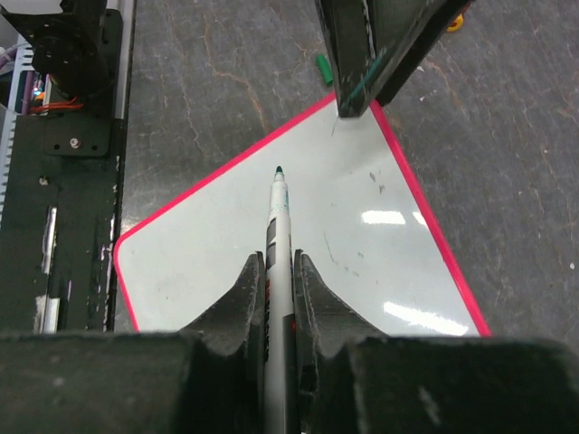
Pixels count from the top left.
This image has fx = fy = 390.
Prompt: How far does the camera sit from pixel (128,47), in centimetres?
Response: 48 centimetres.

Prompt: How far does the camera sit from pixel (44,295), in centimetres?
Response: 40 centimetres.

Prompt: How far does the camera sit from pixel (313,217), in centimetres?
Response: 30 centimetres.

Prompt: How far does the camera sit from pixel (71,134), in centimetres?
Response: 44 centimetres.

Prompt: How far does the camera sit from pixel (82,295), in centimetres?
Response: 40 centimetres.

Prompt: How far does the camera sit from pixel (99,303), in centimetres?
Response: 40 centimetres.

